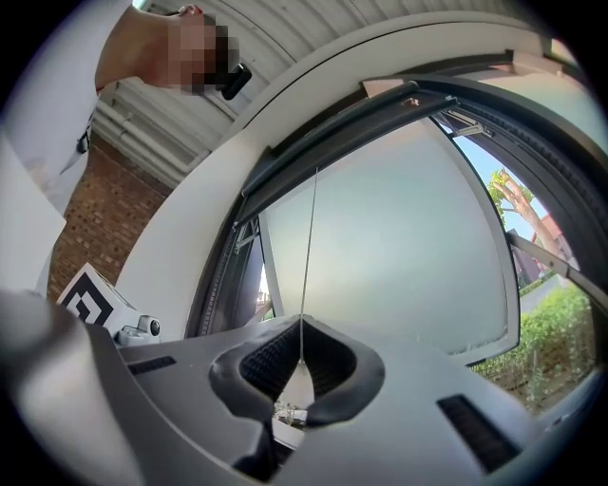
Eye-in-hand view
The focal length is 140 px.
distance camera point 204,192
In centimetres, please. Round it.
55 cm

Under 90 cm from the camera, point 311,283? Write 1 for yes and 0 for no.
1

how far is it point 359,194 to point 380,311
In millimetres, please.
375 mm

